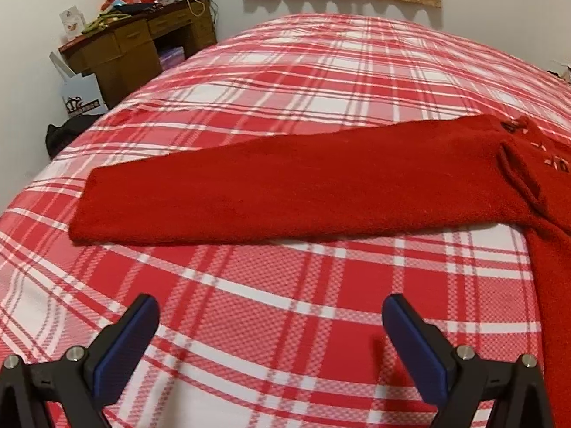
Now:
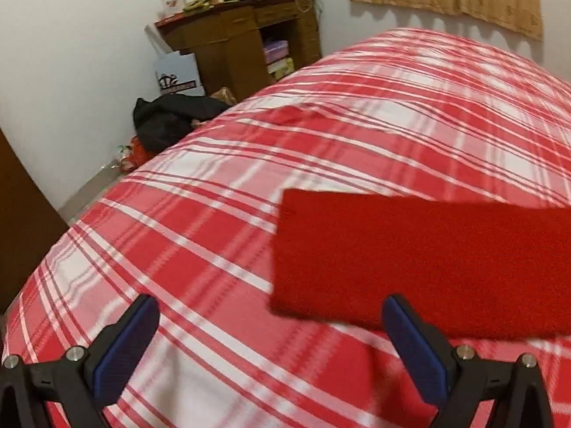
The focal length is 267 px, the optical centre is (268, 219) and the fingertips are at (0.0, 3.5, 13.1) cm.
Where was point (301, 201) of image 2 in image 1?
[100, 173]
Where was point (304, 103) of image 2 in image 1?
[135, 104]
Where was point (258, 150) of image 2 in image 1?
[95, 148]
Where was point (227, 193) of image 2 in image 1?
[69, 181]
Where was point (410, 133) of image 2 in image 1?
[212, 105]
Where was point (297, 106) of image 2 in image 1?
[129, 107]
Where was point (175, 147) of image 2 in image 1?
[51, 160]
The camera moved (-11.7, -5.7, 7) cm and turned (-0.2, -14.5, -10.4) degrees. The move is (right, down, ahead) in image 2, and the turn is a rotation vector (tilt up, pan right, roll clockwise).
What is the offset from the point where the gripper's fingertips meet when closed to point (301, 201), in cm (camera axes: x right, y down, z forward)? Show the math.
Same point in image 1: (100, 173)
Lens distortion: too large to triangulate
Depth ≈ 19.0 cm
Right of the camera = (x − centre x) × depth ÷ focal length = (301 − 268) × 19.0 ÷ 267 = 2.3 cm
Down from the camera = (y − centre y) × depth ÷ focal length = (201 − 219) × 19.0 ÷ 267 = -1.3 cm
Offset = (right, down, depth) − fingertips = (2.3, -1.3, 19.0) − (0.0, 3.5, 13.1) = (2.3, -4.8, 5.9) cm
Between the fingers? no
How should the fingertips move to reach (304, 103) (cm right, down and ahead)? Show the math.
Same point in image 1: (135, 104)
Lens distortion: too large to triangulate
Depth ≈ 30.1 cm
Right of the camera ≈ 4.4 cm
Down from the camera ≈ -14.1 cm
Offset = (right, down, depth) − fingertips = (4.4, -14.1, 30.1) − (0.0, 3.5, 13.1) = (4.4, -17.6, 17.0) cm
Between the fingers? no
